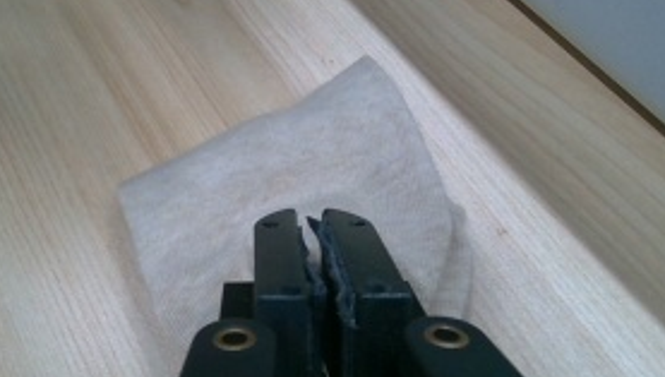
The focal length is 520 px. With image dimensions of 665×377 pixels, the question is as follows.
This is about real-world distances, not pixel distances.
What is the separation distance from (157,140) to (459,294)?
0.107 metres

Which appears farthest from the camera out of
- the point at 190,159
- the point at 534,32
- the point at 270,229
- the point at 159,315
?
the point at 534,32

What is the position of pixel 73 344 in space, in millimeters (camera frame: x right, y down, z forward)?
(-76, 46, 142)

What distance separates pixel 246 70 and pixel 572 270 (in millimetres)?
121

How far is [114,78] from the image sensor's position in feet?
0.599

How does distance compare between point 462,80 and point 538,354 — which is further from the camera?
point 462,80

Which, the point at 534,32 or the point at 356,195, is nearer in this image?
the point at 356,195

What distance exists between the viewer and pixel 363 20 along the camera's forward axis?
0.638 feet

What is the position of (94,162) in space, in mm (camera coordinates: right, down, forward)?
(-80, -9, 168)

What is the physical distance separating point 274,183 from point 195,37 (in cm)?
7.1

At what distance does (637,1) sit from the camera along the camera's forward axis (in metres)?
0.156

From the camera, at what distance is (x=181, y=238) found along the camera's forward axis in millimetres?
152

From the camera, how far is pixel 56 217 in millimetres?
159

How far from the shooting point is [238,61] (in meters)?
0.186

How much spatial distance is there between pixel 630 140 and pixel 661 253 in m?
0.037

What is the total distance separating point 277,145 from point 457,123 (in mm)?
59

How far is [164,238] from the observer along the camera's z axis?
0.499 feet

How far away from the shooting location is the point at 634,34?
16.3cm

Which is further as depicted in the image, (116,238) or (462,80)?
(462,80)

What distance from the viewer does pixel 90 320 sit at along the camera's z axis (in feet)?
0.477

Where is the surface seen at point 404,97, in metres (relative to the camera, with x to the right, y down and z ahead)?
(0.023, -0.030, 0.180)

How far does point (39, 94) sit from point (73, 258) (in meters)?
0.067

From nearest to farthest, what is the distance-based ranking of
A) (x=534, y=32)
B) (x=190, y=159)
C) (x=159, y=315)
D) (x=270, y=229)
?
(x=270, y=229)
(x=159, y=315)
(x=190, y=159)
(x=534, y=32)
